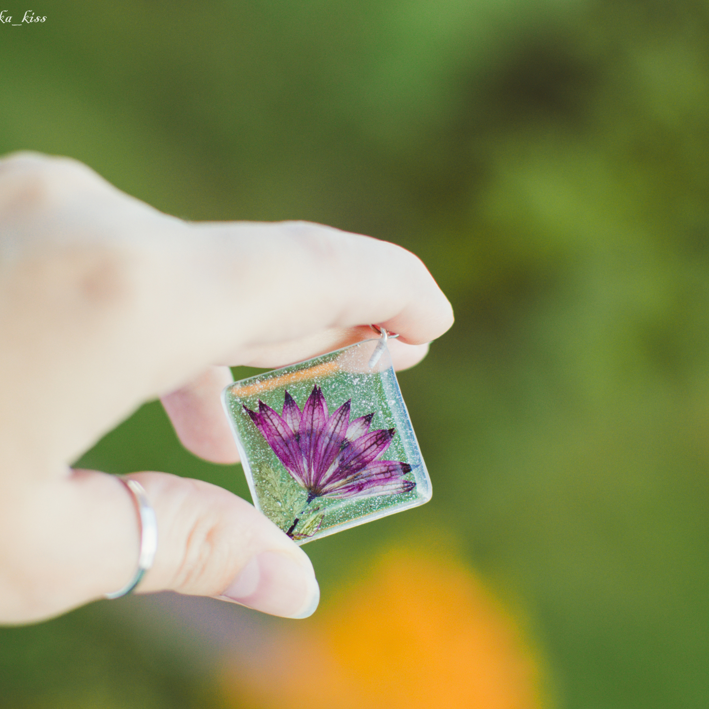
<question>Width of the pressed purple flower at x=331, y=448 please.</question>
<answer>0.035 m</answer>
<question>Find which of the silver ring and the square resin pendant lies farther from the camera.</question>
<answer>The square resin pendant</answer>
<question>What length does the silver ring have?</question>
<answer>0.017 m</answer>
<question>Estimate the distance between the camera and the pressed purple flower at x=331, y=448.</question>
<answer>0.192 m</answer>
